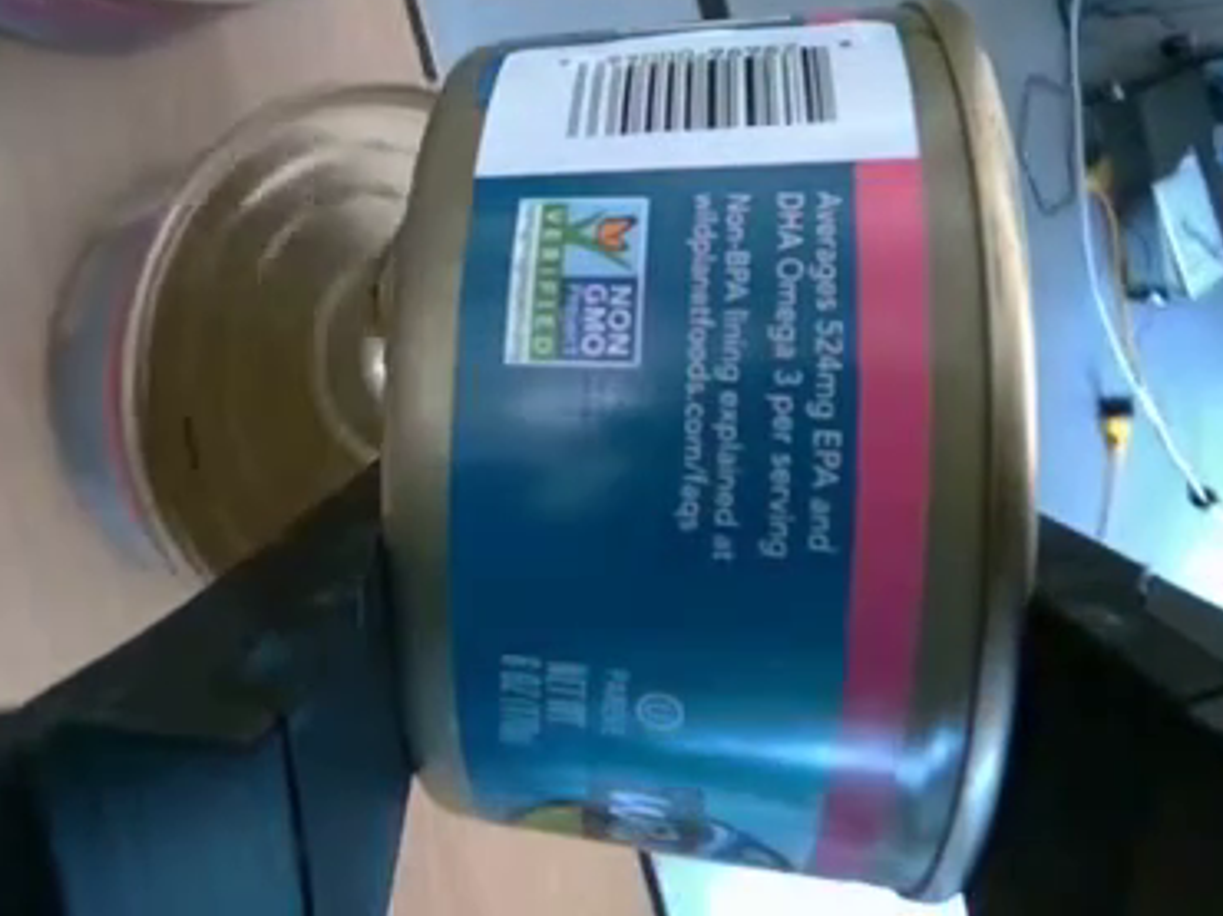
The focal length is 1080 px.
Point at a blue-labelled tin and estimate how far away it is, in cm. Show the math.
Position in the image: (709, 444)
Endpoints: (388, 454), (1032, 454)
Span in the image = 1032 - 388 = 644 px
Physical span ≈ 4.6 cm
Distance = focal length · physical span / span in the image = 1080 · 4.6 / 644 = 7.7 cm
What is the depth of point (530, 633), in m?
0.079
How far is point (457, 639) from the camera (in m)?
0.081
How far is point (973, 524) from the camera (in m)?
0.072
